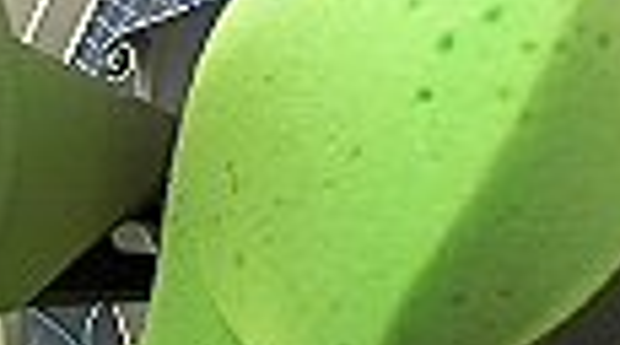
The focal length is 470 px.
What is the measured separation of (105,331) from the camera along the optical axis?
2.701ft

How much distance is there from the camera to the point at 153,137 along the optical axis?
170 millimetres

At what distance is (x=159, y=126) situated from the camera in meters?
0.176

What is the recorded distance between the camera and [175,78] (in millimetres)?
573

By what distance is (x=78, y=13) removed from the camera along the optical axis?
1.029 meters

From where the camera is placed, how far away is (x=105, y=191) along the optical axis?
0.144m

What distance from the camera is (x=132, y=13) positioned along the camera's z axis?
38.83 inches

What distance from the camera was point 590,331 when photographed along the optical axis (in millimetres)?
367
